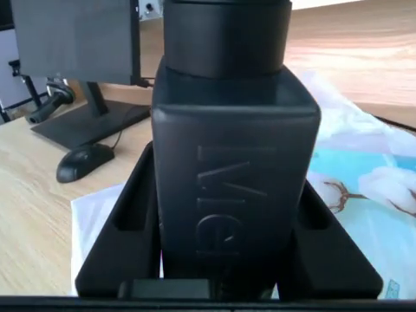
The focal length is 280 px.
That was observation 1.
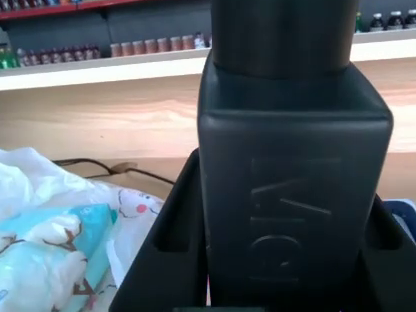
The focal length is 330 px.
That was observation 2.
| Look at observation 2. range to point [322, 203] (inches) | 2.4 |
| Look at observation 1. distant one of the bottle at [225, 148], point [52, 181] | point [52, 181] |
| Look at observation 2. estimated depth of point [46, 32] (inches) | 88.1 |
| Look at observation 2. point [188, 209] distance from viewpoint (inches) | 3.7 |
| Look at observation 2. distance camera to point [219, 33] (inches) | 2.6 |
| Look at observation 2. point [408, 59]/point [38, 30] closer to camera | point [408, 59] |
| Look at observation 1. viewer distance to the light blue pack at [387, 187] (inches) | 7.2 |
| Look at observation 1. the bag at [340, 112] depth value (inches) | 10.8 |
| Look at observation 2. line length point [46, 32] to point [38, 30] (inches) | 2.1 |
